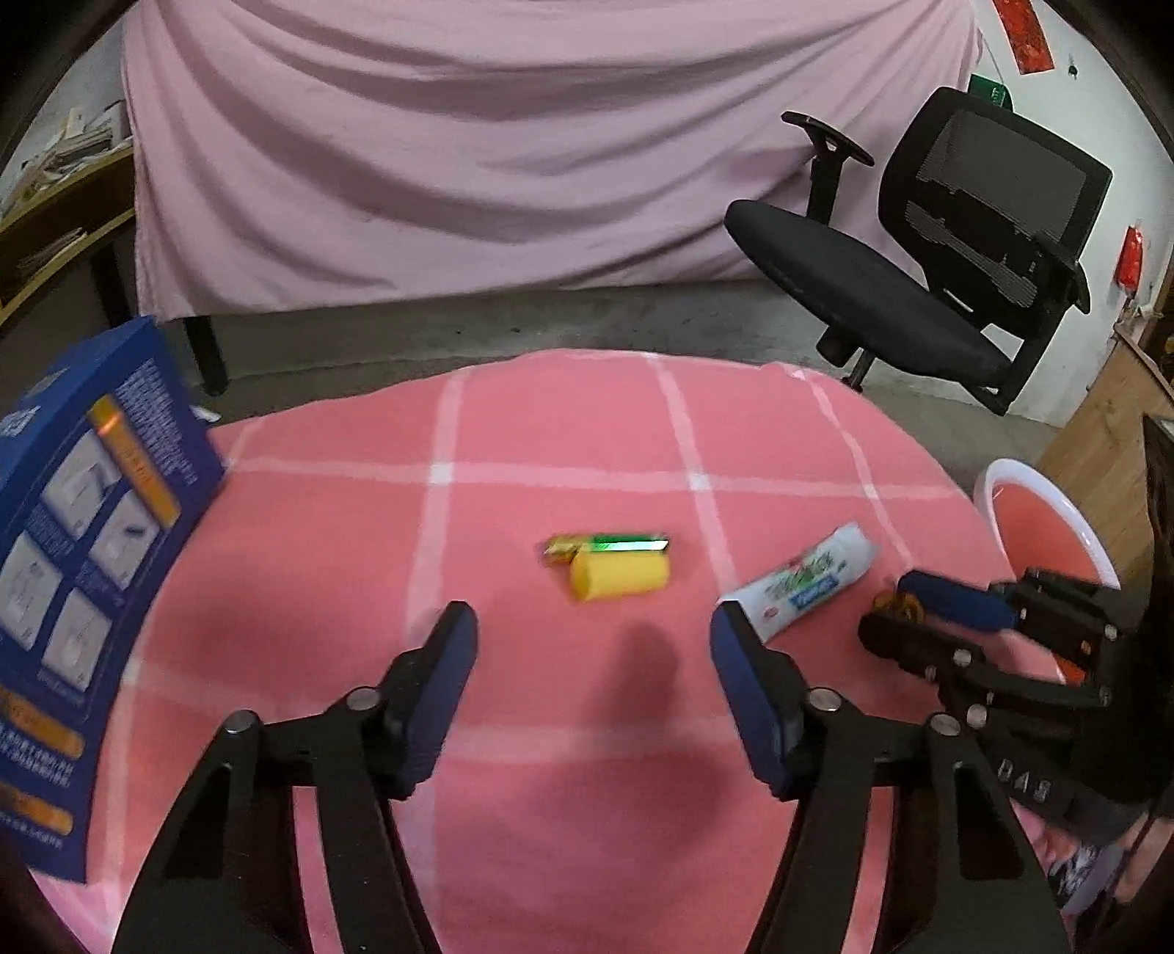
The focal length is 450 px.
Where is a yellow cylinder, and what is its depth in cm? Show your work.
Position in the image: (596, 574)
Opposite edges: (570, 575), (668, 575)
Size in pixels = 668 − 570 = 98 px
Actual size ≈ 3.2 cm
Distance from the camera = focal length × actual size / size in pixels = 450 × 3.2 / 98 = 14.7 cm
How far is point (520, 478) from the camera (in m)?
0.170
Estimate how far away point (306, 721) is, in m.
0.067
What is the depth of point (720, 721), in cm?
11.5
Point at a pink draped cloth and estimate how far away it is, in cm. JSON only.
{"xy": [344, 150], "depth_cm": 53.1}
